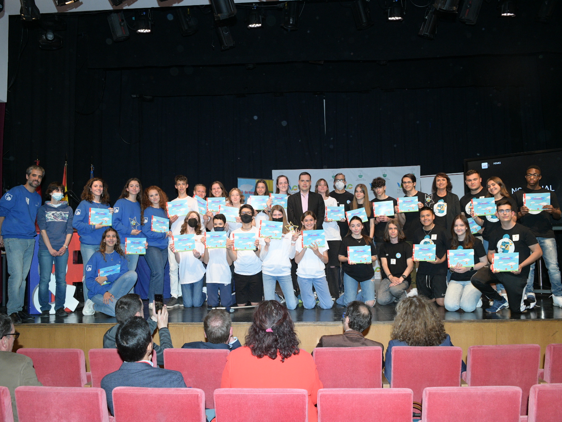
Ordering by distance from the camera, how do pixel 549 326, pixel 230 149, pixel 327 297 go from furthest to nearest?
1. pixel 230 149
2. pixel 327 297
3. pixel 549 326

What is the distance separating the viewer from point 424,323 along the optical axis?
2971mm

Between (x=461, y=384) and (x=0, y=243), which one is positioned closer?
(x=461, y=384)

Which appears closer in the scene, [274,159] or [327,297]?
[327,297]

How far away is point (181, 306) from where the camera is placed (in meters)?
5.67

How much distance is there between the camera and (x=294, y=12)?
21.1 feet

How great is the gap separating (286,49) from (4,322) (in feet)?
18.0

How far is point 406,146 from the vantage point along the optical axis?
29.5ft

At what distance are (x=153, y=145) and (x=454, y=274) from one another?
6.60 m

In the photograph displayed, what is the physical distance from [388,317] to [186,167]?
5926mm

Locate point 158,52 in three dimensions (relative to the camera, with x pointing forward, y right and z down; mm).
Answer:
(6831, -1976, -2546)

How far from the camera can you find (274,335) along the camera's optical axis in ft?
7.53

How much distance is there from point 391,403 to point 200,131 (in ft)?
26.2

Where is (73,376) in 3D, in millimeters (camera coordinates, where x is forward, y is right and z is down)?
(2884, -1409, 1122)

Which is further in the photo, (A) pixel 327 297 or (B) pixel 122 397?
(A) pixel 327 297

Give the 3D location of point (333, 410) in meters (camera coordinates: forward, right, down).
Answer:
(1.95, 0.24, 0.91)

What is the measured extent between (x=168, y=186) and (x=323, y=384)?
23.4 ft

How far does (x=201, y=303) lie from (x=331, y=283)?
1.76 m

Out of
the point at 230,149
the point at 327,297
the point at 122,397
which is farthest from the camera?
the point at 230,149

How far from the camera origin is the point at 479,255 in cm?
502

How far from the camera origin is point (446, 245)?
5.23m

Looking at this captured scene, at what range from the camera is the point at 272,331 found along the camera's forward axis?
7.58 feet

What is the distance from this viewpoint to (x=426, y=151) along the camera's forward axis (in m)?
8.95
